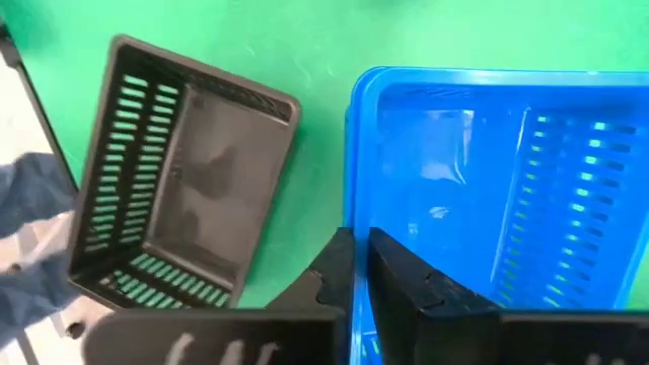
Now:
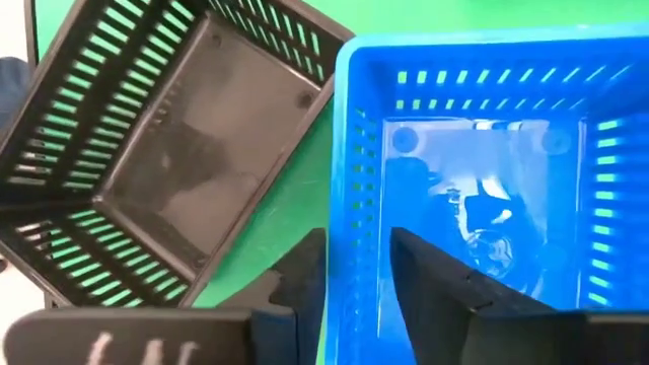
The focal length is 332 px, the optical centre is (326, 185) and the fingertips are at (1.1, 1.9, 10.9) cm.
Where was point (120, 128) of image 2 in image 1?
[148, 189]
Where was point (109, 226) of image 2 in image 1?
[160, 263]
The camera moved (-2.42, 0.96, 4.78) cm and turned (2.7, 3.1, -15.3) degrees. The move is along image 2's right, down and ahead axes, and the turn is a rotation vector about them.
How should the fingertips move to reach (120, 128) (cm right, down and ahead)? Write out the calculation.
Match in image 1: (148, 189)
Lens distortion: small
Corrected for the turn = (148, 189) rotated by (-2.7, -3.1, 15.3) degrees = (128, 154)
Disparity in y = 154 - 128 = 26 px
Pixels from centre = 154 - 185 = -31 px
Depth = (focal length × move down - pixels from centre × move ahead) / disparity = (332 × 0.96 - (-31) × 4.78) / 26 = (318.72 - (-148.18)) / 26 = 466.9 / 26 = 18.0 cm
Right of the camera = (x - centre x) × depth / focal length = (120 - 326) × 18.0 / 332 = -11.2 cm
Down from the camera = (y - centre y) × depth / focal length = (128 - 185) × 18.0 / 332 = -3.1 cm
Offset = (right, down, depth) - fingertips = (-11.2, -3.1, 18.0) - (1.1, 1.9, 10.9) = (-12.3, -5.0, 7.1) cm
Is that point where the fingertips would close? no
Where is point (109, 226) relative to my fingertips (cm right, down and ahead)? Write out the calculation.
Match in image 1: (160, 263)
Lens distortion: small
Corrected for the turn = (160, 263) rotated by (-2.7, -3.1, 15.3) degrees = (118, 231)
Disparity in x = 118 - 109 = 9 px, too small to triangulate
Depth ≈ 19.2 cm
Right of the camera ≈ -12.7 cm
Down from the camera ≈ 2.4 cm
Offset = (right, down, depth) - fingertips = (-12.7, 2.4, 19.2) - (1.1, 1.9, 10.9) = (-13.8, 0.5, 8.3) cm
Is that point where the fingertips would close? no
